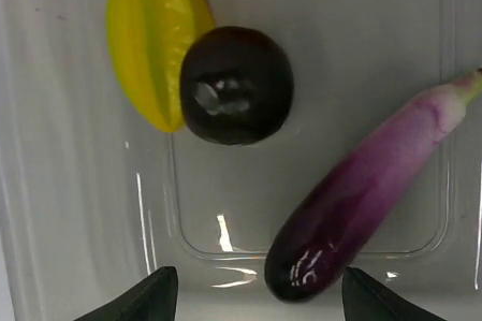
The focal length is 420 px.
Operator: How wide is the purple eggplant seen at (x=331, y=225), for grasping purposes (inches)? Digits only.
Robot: 1.4
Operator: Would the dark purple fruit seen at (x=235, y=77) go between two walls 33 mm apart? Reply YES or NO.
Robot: NO
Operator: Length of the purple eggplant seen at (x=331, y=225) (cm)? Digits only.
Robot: 15.4
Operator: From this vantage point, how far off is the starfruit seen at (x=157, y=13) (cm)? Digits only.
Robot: 23.1
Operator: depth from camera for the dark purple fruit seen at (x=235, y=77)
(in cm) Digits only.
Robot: 21.2
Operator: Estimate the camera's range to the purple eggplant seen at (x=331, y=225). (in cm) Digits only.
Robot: 23.2
